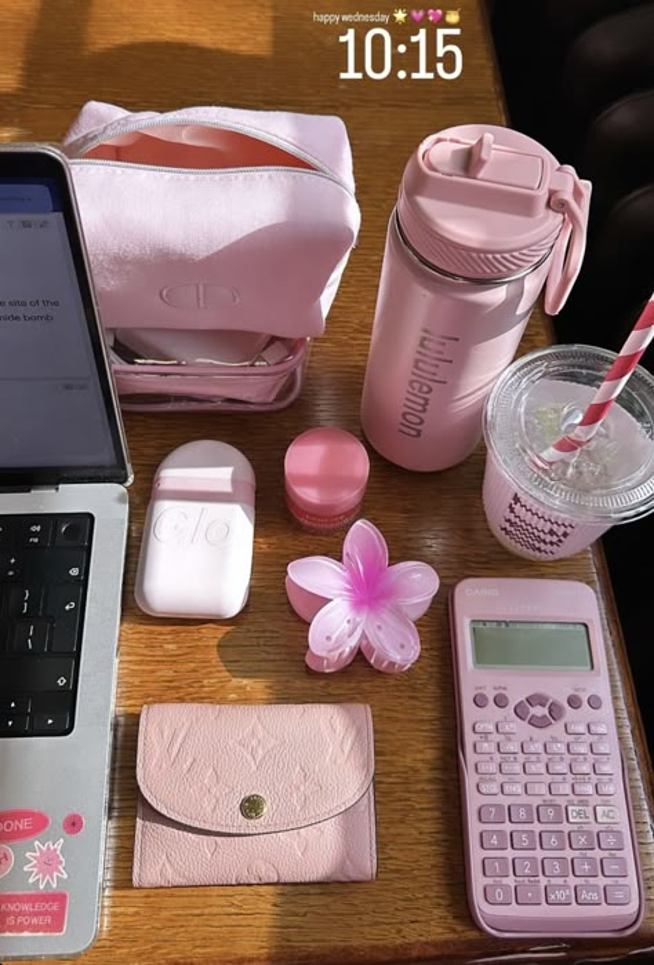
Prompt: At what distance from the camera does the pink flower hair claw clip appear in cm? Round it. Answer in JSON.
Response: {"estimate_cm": 68}

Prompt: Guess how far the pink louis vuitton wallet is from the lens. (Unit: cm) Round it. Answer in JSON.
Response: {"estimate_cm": 65}

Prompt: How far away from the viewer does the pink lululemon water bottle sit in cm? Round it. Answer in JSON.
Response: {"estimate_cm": 62}

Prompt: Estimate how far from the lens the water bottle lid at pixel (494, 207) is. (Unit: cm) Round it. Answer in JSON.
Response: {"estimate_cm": 60}

